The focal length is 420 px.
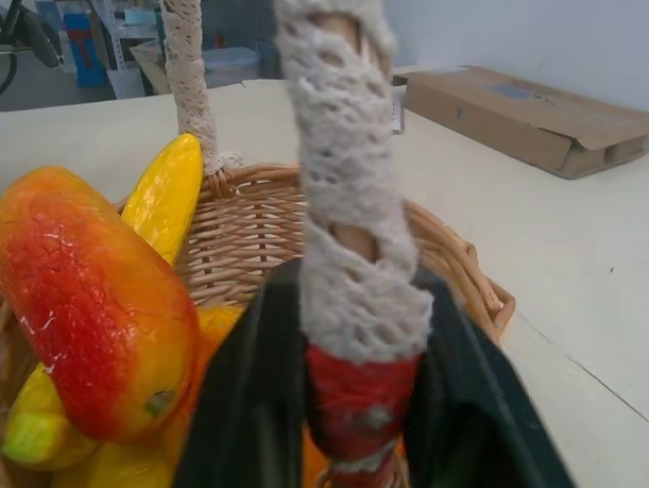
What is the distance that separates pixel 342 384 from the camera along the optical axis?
62 mm

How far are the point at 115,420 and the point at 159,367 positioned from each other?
0.019 metres

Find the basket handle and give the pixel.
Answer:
(352, 254)

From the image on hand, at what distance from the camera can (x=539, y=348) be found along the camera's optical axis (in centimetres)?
26.0

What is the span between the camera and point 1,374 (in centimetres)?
14.9

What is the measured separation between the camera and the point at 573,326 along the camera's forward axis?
276 mm

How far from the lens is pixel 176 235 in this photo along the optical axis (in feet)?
0.654

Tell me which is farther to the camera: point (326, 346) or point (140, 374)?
point (140, 374)

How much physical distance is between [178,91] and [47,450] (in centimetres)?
15.6

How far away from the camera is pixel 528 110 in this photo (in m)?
0.529

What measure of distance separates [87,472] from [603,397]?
0.814 ft

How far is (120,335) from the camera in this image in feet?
0.391

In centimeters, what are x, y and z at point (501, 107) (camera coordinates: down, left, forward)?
(-17.4, -22.7, 53.6)

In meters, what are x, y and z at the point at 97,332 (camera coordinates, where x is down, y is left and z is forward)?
(0.025, 0.065, 0.119)

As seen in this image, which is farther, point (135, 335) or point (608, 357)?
point (608, 357)

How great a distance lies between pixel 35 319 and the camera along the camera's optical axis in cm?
12.6

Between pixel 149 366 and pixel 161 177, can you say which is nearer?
pixel 149 366

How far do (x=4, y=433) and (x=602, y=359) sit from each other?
29.4 centimetres
